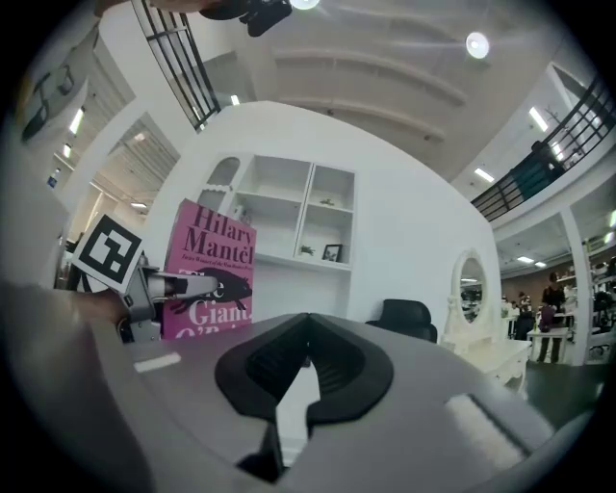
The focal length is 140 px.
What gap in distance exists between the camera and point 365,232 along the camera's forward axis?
3.119ft

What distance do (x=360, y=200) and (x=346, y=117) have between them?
3.419 m

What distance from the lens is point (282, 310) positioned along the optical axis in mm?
836

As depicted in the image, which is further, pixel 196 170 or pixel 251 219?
pixel 196 170

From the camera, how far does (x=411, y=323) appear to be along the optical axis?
2.332ft

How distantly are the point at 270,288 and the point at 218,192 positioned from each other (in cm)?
66.3

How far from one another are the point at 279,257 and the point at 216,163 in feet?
2.591

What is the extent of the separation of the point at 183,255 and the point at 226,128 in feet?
6.612

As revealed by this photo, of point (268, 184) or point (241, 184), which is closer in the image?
point (241, 184)

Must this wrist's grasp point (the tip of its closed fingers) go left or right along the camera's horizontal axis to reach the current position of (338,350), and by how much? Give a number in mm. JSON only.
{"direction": "right", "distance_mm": 23}

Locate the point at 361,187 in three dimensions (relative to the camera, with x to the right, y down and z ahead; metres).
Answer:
(0.399, -0.434, 1.062)

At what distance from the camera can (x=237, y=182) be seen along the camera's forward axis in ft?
2.507

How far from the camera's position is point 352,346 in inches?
2.52

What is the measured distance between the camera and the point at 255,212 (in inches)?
38.07

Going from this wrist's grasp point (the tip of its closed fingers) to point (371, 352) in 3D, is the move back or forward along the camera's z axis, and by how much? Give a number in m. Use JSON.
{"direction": "back", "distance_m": 0.051}

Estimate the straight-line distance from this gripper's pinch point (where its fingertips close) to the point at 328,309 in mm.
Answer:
832

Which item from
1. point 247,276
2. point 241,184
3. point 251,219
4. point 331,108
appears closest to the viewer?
point 247,276

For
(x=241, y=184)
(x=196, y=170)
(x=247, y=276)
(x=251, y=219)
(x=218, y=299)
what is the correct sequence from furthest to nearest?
(x=196, y=170), (x=251, y=219), (x=241, y=184), (x=247, y=276), (x=218, y=299)

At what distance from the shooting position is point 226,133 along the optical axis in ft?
4.317

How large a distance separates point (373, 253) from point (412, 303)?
0.411 meters

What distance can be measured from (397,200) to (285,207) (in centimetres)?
89.0

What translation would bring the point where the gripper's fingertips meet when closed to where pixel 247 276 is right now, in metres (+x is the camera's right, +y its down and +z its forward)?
(-0.118, 0.015, 0.167)

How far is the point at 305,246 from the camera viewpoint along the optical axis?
0.948 m

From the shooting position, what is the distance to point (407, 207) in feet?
3.398

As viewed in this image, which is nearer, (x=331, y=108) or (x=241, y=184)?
(x=241, y=184)

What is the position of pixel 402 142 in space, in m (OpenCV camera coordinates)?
(2.460, -2.658, 3.032)

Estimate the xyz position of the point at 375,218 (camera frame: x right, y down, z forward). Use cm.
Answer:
(47.2, -17.8, 98.7)
